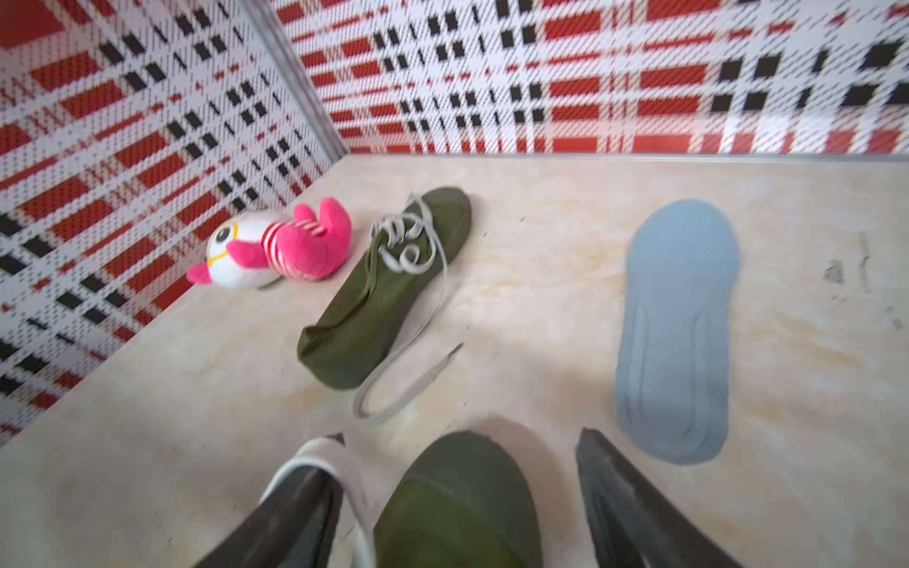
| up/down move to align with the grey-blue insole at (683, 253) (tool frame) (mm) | down by 22 |
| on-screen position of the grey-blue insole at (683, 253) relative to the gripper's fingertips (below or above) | above |
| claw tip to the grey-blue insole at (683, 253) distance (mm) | 292 |
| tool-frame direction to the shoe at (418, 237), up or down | down |
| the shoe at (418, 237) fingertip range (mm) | 272 |
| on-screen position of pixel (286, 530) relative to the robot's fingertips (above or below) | below |
